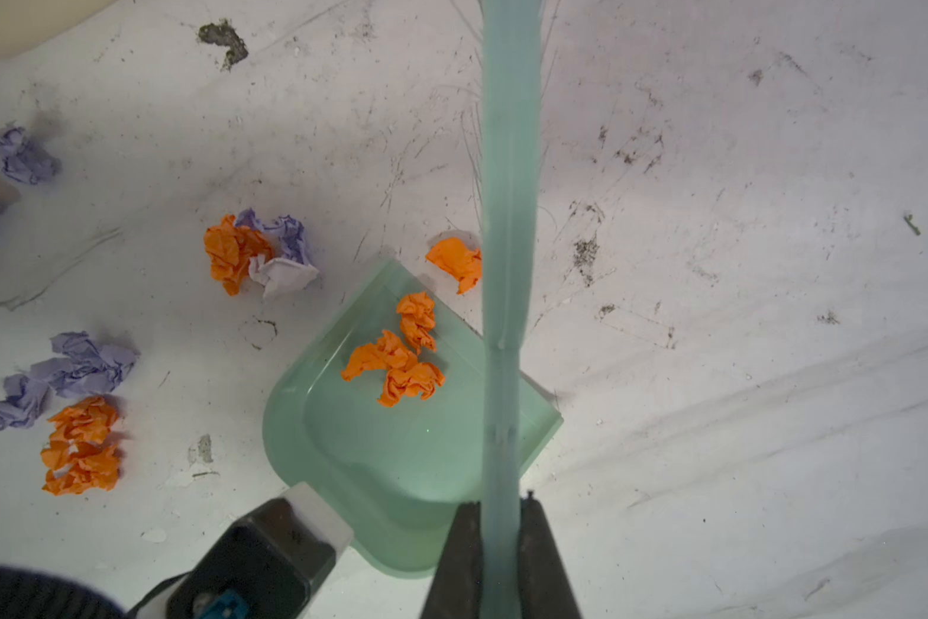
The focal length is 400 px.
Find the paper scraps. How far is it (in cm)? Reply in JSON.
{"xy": [80, 442], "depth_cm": 25.9}
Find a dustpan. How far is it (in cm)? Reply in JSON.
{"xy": [364, 460], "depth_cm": 26.3}
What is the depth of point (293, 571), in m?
0.12
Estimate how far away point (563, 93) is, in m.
0.24
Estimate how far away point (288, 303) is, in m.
0.26
